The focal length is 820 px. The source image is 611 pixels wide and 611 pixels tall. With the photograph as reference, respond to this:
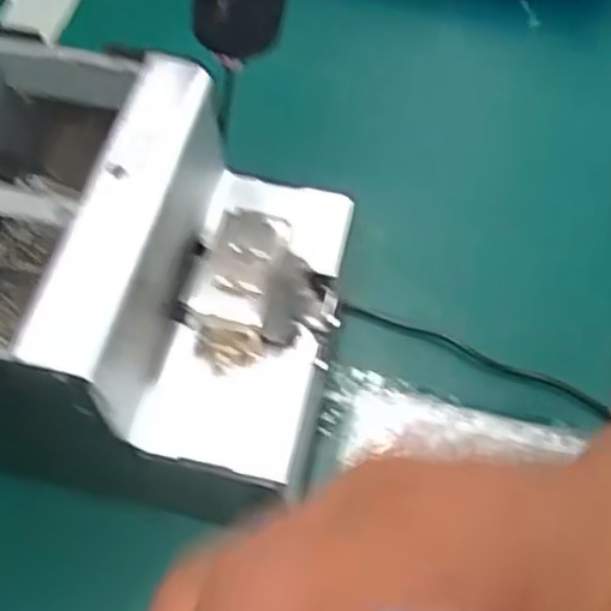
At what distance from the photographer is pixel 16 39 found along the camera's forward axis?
0.977 feet

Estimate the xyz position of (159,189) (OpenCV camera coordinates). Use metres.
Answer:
(-0.055, -0.045, 0.305)

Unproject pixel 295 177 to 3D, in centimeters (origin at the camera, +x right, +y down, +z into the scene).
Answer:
(-0.6, -8.8, 54.6)

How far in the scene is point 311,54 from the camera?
53.1 centimetres

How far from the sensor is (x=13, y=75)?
310mm

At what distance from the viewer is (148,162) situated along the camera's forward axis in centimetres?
30.2

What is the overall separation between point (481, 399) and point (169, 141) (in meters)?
0.185

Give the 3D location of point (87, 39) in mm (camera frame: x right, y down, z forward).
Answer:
(-158, -195, 579)

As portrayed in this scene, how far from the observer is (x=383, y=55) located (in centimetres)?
52.5

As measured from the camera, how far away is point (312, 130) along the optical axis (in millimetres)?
540

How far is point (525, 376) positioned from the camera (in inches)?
14.96

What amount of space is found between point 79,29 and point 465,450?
408mm

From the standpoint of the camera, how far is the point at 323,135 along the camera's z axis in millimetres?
539

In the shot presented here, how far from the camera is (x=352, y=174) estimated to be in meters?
0.539

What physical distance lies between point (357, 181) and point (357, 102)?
0.175 feet

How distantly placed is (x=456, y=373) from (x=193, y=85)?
182 mm
